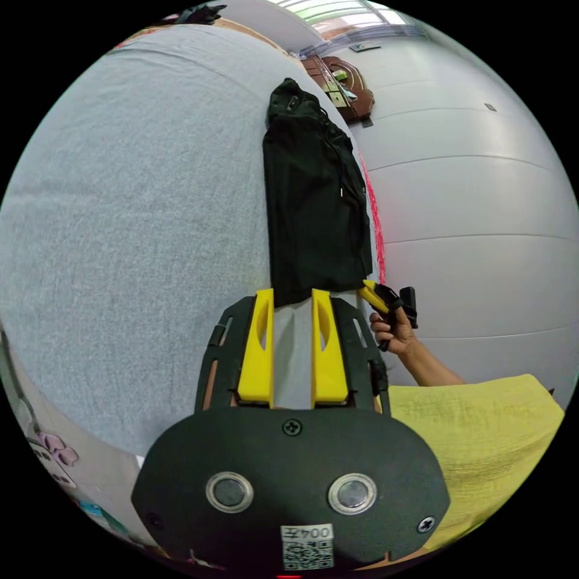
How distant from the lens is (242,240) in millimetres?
164

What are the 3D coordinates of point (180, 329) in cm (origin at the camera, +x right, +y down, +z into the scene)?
(-8.7, 2.6, 11.4)

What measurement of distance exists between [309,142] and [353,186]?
0.780ft

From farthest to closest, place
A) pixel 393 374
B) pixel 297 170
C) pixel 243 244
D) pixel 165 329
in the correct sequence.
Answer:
pixel 393 374
pixel 297 170
pixel 243 244
pixel 165 329

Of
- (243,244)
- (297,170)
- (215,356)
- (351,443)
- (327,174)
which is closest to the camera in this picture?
(351,443)

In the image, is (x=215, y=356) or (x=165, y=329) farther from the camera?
(x=165, y=329)

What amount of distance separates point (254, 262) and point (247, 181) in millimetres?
97

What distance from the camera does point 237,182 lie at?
0.515 ft

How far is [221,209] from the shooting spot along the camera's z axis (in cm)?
14.4

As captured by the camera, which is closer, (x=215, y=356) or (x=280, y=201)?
(x=215, y=356)

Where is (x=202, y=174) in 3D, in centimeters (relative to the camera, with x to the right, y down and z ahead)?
(-8.6, -11.6, 12.5)

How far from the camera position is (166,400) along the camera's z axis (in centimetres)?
9.6

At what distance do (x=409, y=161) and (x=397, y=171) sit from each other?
12.6cm

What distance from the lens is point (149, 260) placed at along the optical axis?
96mm

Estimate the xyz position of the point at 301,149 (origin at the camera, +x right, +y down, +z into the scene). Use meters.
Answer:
(0.015, -0.256, 0.233)

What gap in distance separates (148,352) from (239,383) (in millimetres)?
85

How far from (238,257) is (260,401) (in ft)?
0.44

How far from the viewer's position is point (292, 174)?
0.22m

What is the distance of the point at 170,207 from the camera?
0.11 meters

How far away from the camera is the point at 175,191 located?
10.7 centimetres

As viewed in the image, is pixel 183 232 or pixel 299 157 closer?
pixel 183 232

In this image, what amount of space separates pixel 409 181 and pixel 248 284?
48.98 inches

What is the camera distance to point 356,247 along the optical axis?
1.415 ft
